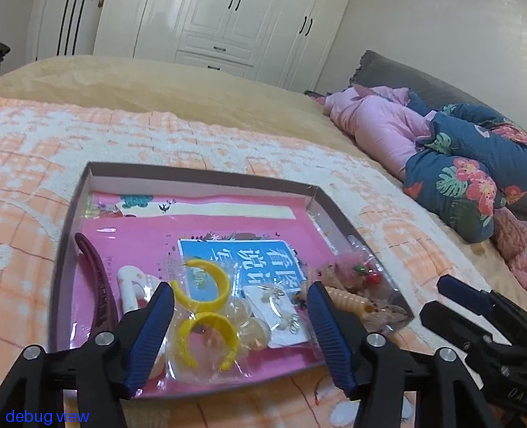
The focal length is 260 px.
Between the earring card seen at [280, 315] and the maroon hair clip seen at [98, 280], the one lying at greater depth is the earring card.
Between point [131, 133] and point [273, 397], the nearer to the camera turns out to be point [273, 397].
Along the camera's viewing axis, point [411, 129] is 80.8 cm out.
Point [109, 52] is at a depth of 176.6 cm.
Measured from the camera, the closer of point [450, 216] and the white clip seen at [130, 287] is the white clip seen at [130, 287].
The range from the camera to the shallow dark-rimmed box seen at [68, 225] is 16.3 cm.
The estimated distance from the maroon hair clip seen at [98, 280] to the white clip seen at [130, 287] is 2.5 cm.
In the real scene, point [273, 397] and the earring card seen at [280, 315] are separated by 6.8 cm, point to point.
